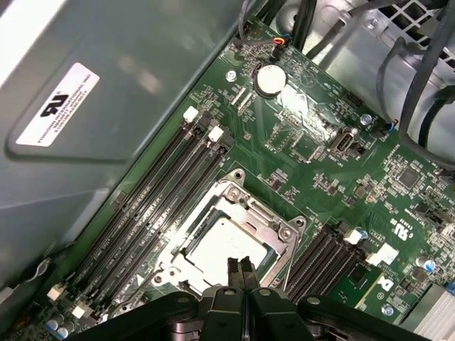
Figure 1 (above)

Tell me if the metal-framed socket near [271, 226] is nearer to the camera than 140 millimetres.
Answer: Nope
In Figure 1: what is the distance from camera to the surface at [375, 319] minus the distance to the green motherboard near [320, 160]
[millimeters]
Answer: -112 millimetres
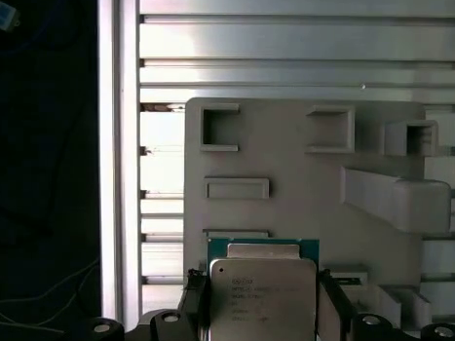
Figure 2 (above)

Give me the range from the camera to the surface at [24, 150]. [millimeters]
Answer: 1189 millimetres
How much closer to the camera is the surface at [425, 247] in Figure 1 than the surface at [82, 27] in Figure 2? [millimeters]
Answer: 958 millimetres
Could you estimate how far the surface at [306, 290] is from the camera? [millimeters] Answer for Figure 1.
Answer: 203 millimetres
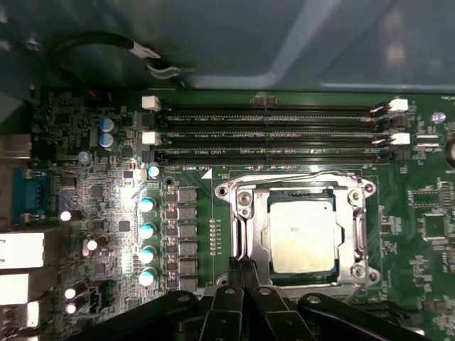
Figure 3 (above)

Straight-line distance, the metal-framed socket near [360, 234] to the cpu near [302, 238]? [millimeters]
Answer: 38 millimetres
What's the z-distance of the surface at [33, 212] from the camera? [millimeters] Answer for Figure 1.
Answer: 123 millimetres
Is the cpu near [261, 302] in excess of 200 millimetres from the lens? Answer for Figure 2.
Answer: Nope
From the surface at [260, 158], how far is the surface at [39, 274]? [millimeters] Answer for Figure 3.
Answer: 139 millimetres
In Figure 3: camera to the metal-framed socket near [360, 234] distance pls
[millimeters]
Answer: 174 millimetres
